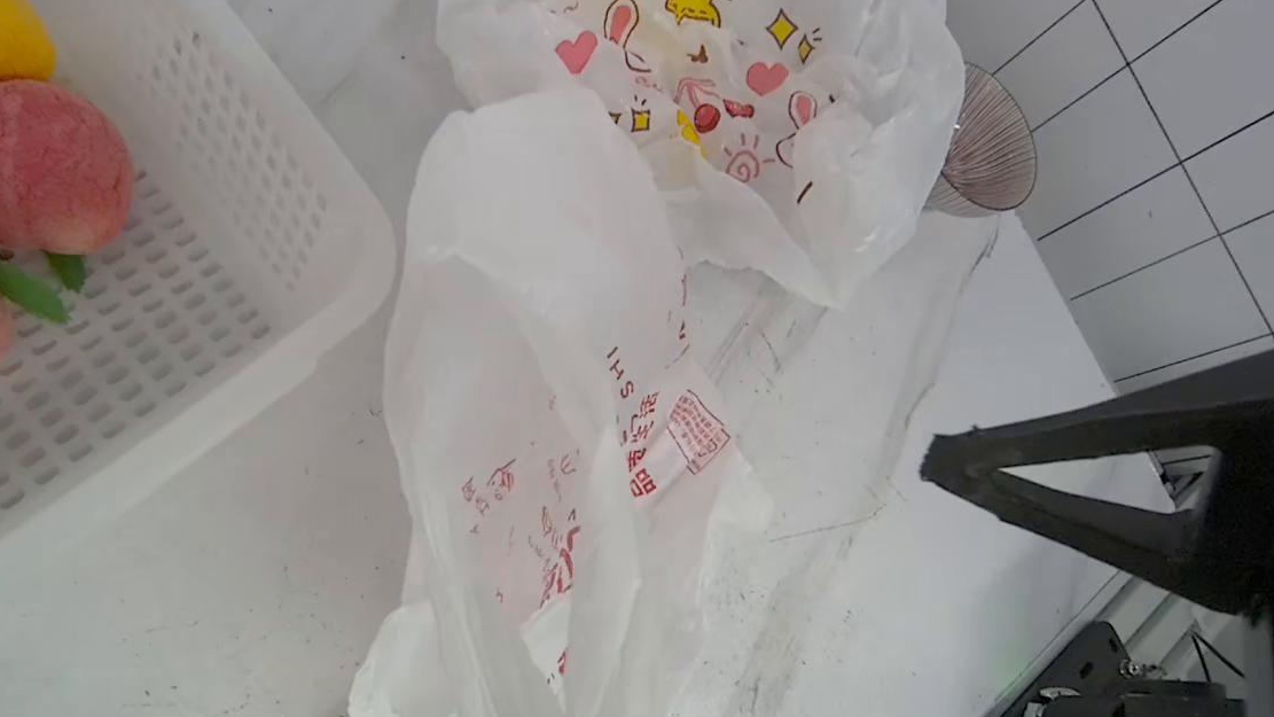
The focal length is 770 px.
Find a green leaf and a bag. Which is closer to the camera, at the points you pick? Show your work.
Green leaf: pixel (24, 288), depth ≈ 32.3 cm
Bag: pixel (743, 16), depth ≈ 53.9 cm
Comparison: 32.3 < 53.9
Answer: green leaf
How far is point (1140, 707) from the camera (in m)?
0.428
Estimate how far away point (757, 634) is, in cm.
47.2
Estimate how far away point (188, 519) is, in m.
0.372
